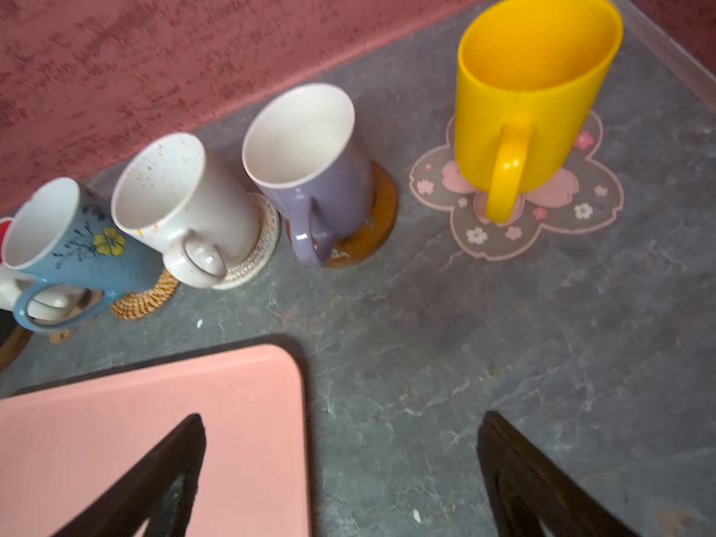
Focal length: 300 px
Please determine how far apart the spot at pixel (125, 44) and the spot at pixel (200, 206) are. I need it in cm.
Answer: Close to 29.1cm.
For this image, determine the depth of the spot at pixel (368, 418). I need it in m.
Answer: 0.219m or so.
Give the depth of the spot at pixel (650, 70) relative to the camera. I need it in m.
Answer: Roughly 0.266m.
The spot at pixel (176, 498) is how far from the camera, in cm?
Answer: Roughly 8.0cm from the viewpoint.
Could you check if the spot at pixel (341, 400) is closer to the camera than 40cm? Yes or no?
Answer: yes
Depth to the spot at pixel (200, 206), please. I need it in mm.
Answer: Looks like 216mm.
